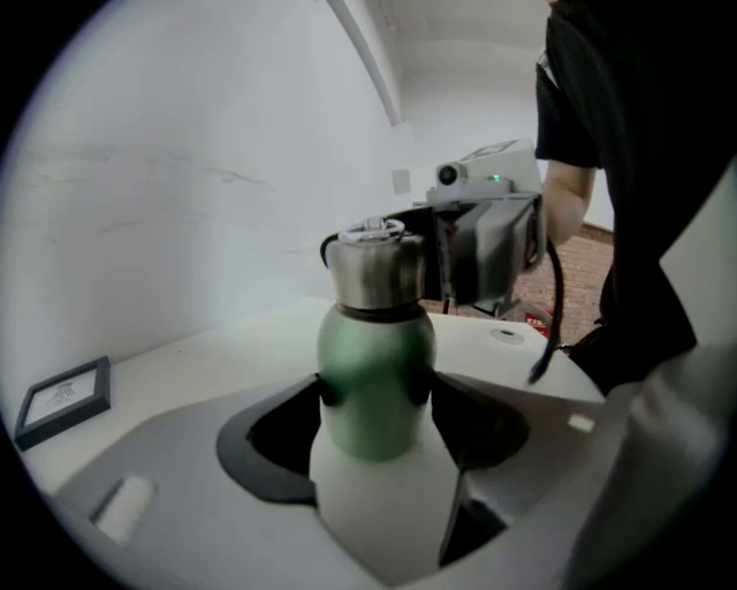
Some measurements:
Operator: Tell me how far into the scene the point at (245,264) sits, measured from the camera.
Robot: Around 316 millimetres.
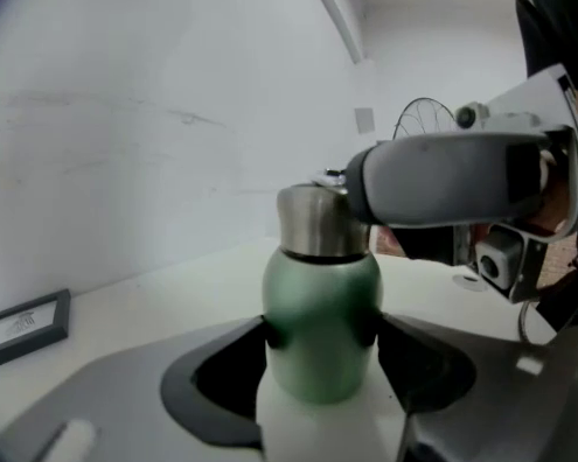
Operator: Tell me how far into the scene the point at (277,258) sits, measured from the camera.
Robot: Around 99 millimetres.
